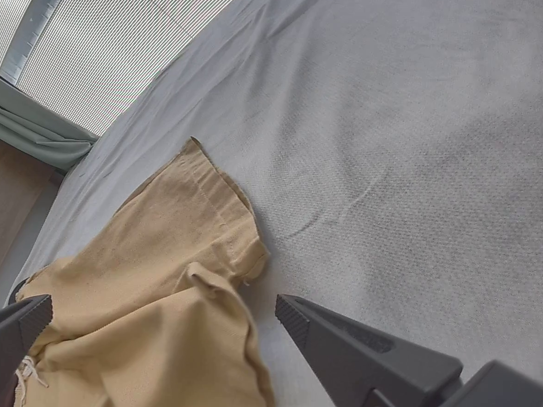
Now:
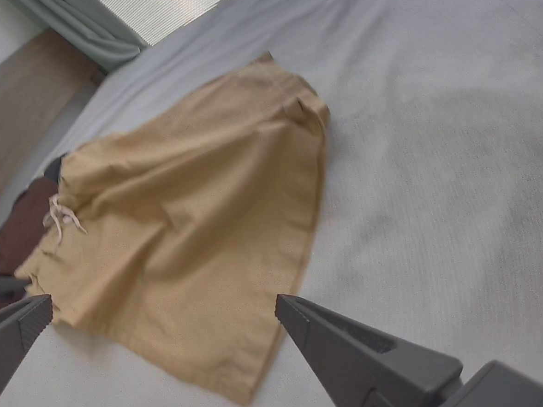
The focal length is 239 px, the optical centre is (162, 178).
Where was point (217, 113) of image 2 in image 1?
[146, 237]
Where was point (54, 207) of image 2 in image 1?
hidden
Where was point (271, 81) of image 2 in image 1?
[196, 186]
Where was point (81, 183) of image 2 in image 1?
hidden
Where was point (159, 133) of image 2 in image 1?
[95, 266]
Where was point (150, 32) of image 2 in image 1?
[99, 124]
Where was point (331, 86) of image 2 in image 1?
[267, 178]
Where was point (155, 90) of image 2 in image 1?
[99, 196]
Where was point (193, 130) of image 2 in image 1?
[125, 262]
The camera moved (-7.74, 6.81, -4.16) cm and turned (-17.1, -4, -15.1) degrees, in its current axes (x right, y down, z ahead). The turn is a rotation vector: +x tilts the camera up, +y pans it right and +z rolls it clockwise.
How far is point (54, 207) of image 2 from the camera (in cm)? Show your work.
Same point in image 1: hidden, so can't triangulate
Depth by eye ≈ 43.2 cm
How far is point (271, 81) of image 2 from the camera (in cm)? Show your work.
Same point in image 1: (196, 186)
Lens distortion: too large to triangulate
Depth by eye ≈ 26.3 cm
